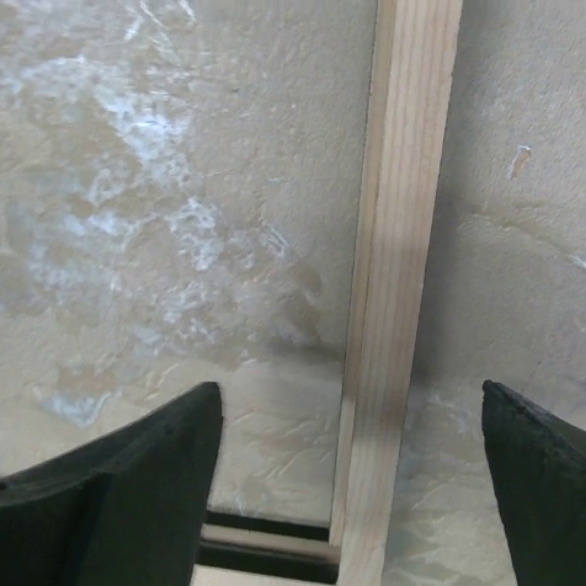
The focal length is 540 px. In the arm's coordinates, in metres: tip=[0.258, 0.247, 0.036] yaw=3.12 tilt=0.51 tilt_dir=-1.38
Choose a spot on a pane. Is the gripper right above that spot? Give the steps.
Pane: pixel (94, 156)
Where the gripper would land: (354, 391)
Offset right in the picture: about -0.077 m
Offset up in the picture: about 0.063 m
Picture right, in the arm's axes = (cos(yaw), sin(yaw)) = (cos(3.12), sin(3.12)) = (-1.000, 0.022)
Picture up, in the arm's axes = (-sin(yaw), cos(yaw)) = (-0.022, -1.000)
Move = offset right * picture right + offset up * picture up = -0.077 * (-1.000, 0.022) + 0.063 * (-0.022, -1.000) = (0.076, -0.065) m
Target = tip + move = (0.258, 0.247) + (0.076, -0.065) = (0.334, 0.182) m
Distance to move = sqrt(0.076^2 + (-0.065)^2) = 0.100 m
Lined up (within 0.02 m)? 0.100 >= 0.02, so no
